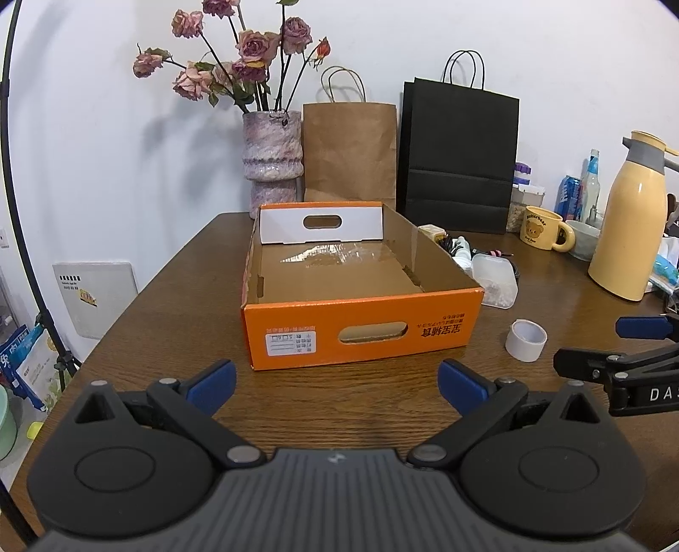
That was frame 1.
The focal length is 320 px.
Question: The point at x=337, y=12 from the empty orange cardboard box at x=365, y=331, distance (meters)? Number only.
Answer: 0.726

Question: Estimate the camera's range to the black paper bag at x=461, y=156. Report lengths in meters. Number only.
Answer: 0.613

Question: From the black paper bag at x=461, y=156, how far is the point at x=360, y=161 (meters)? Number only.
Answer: 0.221

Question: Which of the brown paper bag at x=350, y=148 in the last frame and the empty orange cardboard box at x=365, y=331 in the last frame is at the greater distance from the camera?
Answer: brown paper bag

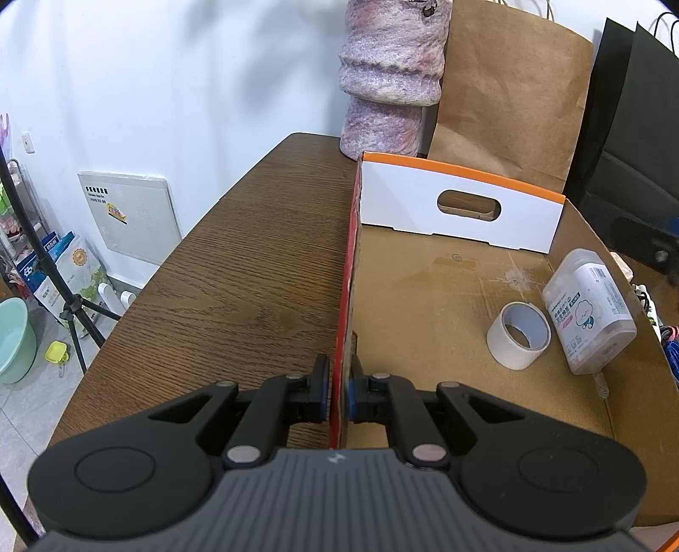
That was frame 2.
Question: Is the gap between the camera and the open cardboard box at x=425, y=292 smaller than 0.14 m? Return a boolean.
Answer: False

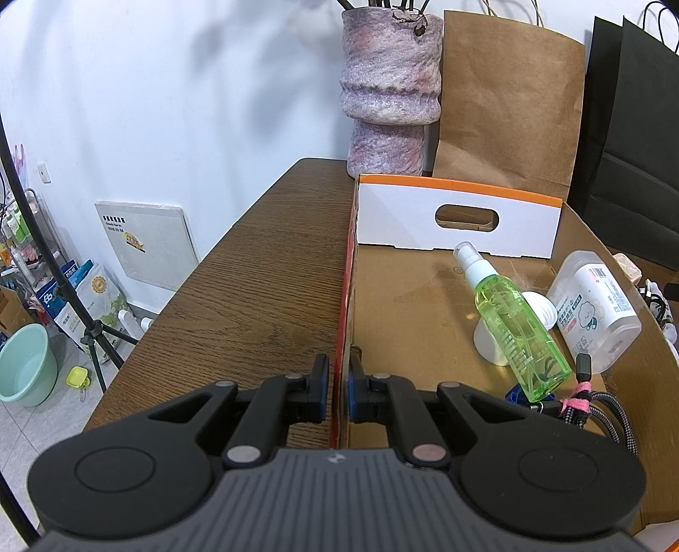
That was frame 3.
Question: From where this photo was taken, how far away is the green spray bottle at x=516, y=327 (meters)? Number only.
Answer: 0.172

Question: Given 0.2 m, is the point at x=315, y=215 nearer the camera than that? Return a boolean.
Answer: False

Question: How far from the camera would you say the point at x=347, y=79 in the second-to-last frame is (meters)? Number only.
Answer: 0.324

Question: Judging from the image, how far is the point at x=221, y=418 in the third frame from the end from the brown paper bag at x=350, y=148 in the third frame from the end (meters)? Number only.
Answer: 0.598

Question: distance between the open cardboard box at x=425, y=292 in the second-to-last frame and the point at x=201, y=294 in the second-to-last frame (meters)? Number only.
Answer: 0.180

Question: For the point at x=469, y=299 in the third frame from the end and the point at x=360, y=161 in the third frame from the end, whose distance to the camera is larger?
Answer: point at x=360, y=161 in the third frame from the end

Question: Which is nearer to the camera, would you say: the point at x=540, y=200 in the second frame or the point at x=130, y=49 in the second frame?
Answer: point at x=540, y=200 in the second frame

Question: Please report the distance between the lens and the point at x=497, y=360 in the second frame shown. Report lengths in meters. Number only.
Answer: 0.208

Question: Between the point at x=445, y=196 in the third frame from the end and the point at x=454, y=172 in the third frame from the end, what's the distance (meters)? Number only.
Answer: 0.058

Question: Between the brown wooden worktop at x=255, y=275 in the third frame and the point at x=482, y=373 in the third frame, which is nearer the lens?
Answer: point at x=482, y=373 in the third frame

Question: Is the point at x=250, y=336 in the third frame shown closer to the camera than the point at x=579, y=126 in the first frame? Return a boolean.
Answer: True

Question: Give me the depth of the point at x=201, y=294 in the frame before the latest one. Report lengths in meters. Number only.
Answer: 0.237

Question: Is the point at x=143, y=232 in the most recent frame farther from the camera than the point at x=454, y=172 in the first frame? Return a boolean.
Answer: True

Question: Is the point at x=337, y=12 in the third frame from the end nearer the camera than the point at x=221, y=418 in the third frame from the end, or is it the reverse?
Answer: point at x=221, y=418 in the third frame from the end

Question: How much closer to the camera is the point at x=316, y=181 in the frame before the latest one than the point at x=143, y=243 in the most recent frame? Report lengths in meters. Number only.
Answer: 0.473

